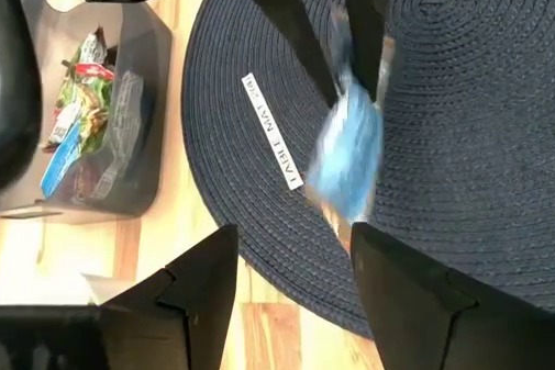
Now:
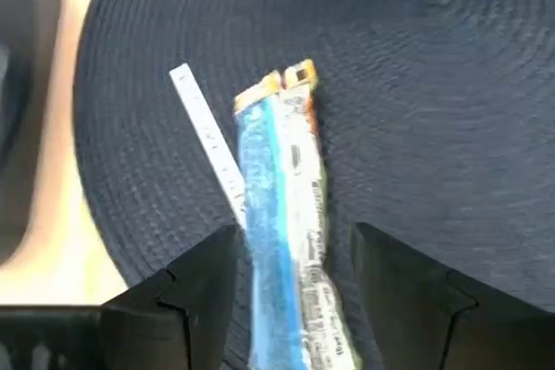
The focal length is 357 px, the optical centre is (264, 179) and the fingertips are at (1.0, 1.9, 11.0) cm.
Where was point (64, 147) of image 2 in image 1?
[178, 135]
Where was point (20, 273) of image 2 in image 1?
[155, 219]
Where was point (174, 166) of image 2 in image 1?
[244, 144]
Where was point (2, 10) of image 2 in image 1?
[139, 52]
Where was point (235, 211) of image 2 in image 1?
[284, 172]
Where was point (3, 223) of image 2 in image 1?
[144, 186]
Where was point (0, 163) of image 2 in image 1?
[141, 147]
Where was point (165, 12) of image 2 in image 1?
[238, 35]
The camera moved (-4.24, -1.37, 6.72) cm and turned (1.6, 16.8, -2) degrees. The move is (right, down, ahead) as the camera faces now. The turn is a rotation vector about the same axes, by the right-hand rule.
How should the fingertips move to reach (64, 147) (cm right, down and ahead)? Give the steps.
Same point in image 1: (178, 135)
Lens distortion: small, but the shift is too small to rely on once the turn is undone
Depth by eye ≈ 18.8 cm
Right of the camera = (x - centre x) · depth / focal length = (64 - 264) · 18.8 / 357 = -10.5 cm
Down from the camera = (y - centre y) · depth / focal length = (147 - 179) · 18.8 / 357 = -1.7 cm
Offset = (right, down, depth) - fingertips = (-10.5, -1.7, 18.8) - (1.0, 1.9, 11.0) = (-11.5, -3.6, 7.8) cm
Is that point where the fingertips would close? no
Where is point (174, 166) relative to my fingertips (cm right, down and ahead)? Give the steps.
Same point in image 1: (244, 144)
Lens distortion: small
With the camera's turn undone = (244, 144) rotated by (-1.6, -16.8, 2) degrees = (135, 150)
Shift in x = 135 - 174 = -39 px
Pixels from centre = 135 - 264 = -129 px
Depth = (focal length · move right - pixels from centre · move ahead) / shift = (357 · (-4.24) - (-129) · 6.72) / (-39) = (-1513.68 - (-866.88)) / (-39) = -646.8 / (-39) = 16.6 cm
Right of the camera = (x - centre x) · depth / focal length = (174 - 264) · 16.6 / 357 = -4.2 cm
Down from the camera = (y - centre y) · depth / focal length = (166 - 179) · 16.6 / 357 = -0.6 cm
Offset = (right, down, depth) - fingertips = (-4.2, -0.6, 16.6) - (1.0, 1.9, 11.0) = (-5.2, -2.5, 5.6) cm
Is that point where the fingertips would close? no
